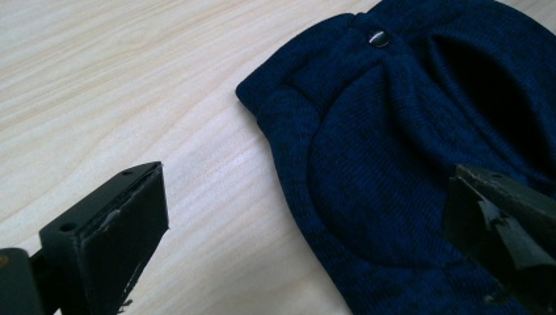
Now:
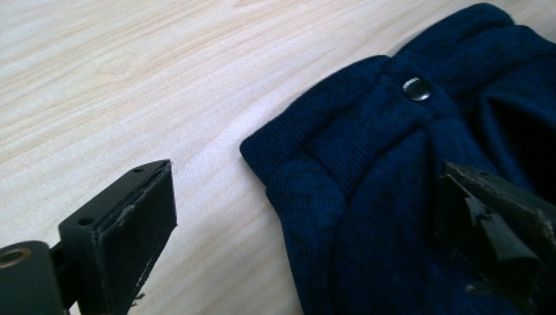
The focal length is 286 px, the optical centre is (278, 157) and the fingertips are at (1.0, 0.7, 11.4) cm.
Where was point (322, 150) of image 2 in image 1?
[299, 79]
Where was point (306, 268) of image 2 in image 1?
[288, 166]
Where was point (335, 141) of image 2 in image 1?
[309, 72]
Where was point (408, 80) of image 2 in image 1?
[373, 34]
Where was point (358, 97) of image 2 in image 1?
[328, 43]
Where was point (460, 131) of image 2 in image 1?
[412, 64]
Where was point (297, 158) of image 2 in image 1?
[279, 88]
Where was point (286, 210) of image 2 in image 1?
[272, 128]
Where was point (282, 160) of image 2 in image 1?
[268, 92]
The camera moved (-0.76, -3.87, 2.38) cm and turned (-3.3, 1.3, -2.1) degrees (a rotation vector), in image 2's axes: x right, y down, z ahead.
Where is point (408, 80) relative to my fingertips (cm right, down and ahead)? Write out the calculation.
In image 1: (373, 34)
Lens distortion: small
With the camera's turn undone = (373, 34) rotated by (3.3, -1.3, 2.1) degrees = (373, 19)
Parallax in y = 19 - 80 = -61 px
Pixels from centre = 19 - 157 = -138 px
Depth = (focal length * move down - pixels from centre * move ahead) / parallax = (286 * (-3.87) - (-138) * 2.38) / (-61) = (-1106.82 - (-328.44)) / (-61) = -778.38 / (-61) = 12.8 cm
Right of the camera = (x - centre x) * depth / focal length = (408 - 278) * 12.8 / 286 = 5.8 cm
Down from the camera = (y - centre y) * depth / focal length = (80 - 157) * 12.8 / 286 = -3.4 cm
Offset = (right, down, depth) - fingertips = (5.8, -3.4, 12.8) - (1.0, 0.7, 11.4) = (4.8, -4.1, 1.4) cm
If I closed now, would that point be between the fingertips? no
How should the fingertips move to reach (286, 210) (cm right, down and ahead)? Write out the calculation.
In image 1: (272, 128)
Lens distortion: small
With the camera's turn undone = (272, 128) rotated by (3.3, -1.3, 2.1) degrees = (267, 111)
Parallax in y = 111 - 210 = -99 px
Pixels from centre = 111 - 157 = -46 px
Depth = (focal length * move down - pixels from centre * move ahead) / parallax = (286 * (-3.87) - (-46) * 2.38) / (-99) = (-1106.82 - (-109.48)) / (-99) = -997.34 / (-99) = 10.1 cm
Right of the camera = (x - centre x) * depth / focal length = (286 - 278) * 10.1 / 286 = 0.3 cm
Down from the camera = (y - centre y) * depth / focal length = (210 - 157) * 10.1 / 286 = 1.9 cm
Offset = (right, down, depth) - fingertips = (0.3, 1.9, 10.1) - (1.0, 0.7, 11.4) = (-0.7, 1.2, -1.3) cm
If I closed now, would that point be between the fingertips? yes
